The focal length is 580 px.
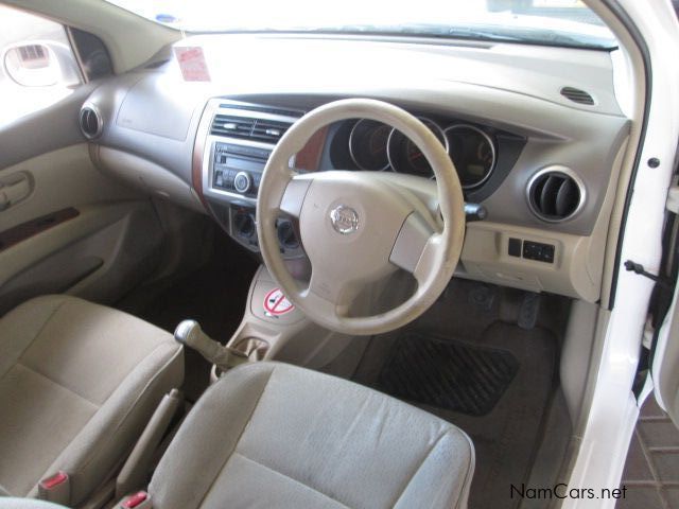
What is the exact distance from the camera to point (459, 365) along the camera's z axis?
5.79 feet

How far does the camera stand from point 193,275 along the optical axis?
90.3 inches

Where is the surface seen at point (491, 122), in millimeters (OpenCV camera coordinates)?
(302, -262, 1151)

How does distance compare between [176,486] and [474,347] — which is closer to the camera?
[176,486]

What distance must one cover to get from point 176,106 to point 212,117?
161 mm

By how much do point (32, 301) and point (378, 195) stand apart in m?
0.99

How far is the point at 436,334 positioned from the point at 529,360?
291mm

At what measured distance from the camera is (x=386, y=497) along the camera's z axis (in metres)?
0.98

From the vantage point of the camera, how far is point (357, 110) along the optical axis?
993mm

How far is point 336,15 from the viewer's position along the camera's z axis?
176cm

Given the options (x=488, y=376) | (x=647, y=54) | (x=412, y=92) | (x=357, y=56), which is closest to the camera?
(x=647, y=54)

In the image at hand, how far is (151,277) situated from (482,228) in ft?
4.44

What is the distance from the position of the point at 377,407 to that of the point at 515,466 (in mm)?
658

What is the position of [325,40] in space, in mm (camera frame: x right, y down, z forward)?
(-40, -603, 1637)

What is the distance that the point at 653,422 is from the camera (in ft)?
5.49

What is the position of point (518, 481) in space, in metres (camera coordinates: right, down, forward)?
(0.47, 0.60, 1.52)

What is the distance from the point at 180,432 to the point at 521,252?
2.53 feet

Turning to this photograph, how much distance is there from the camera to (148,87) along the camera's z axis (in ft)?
5.58

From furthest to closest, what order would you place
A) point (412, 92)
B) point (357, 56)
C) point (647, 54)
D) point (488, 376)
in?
point (488, 376) > point (357, 56) > point (412, 92) > point (647, 54)

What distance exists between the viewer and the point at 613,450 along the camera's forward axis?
1.19m

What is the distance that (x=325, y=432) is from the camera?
1090 mm

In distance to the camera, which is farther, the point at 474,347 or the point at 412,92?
the point at 474,347
